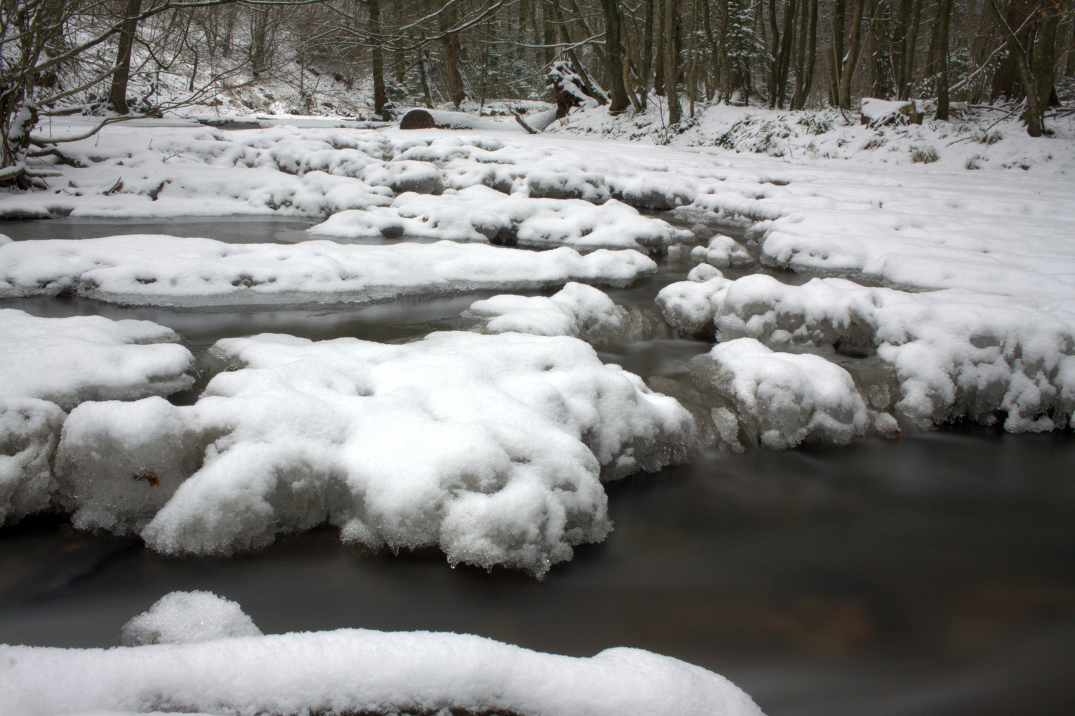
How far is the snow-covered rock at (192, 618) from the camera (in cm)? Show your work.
Opposite edges: (120, 635), (259, 628)
Actual span: about 34.7 cm
Span in pixels = sqrt((259 - 120)^2 + (635 - 628)^2) = 139 px
Focal length: about 650 px
Depth = focal length * actual span / span in pixels = 650 * 34.7 / 139 = 162.3 cm
